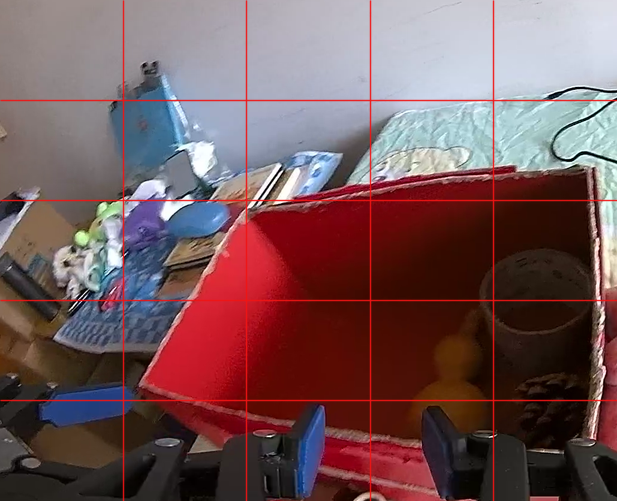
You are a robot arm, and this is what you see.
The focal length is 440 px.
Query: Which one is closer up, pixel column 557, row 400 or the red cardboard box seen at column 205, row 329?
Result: Pixel column 557, row 400, by the look of it.
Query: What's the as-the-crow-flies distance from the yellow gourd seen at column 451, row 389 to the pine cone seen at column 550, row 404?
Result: approx 2.6 inches
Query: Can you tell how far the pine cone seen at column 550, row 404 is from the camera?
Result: 8.8 inches from the camera.
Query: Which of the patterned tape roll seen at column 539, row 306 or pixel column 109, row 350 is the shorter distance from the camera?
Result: The patterned tape roll seen at column 539, row 306, I think.
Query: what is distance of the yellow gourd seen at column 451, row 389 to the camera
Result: It's 10.4 inches away.
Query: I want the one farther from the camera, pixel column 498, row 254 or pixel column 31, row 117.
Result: Pixel column 31, row 117 sits farther back.
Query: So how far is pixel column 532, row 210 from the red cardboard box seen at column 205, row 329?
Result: 10.5 inches or so.
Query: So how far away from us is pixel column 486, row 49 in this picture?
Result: 22.5 inches, roughly.
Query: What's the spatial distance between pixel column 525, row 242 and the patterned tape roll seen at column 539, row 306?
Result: It comes to 2.5 inches.
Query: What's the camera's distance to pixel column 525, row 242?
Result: Its depth is about 11.9 inches.
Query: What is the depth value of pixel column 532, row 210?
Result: Close to 11.0 inches.
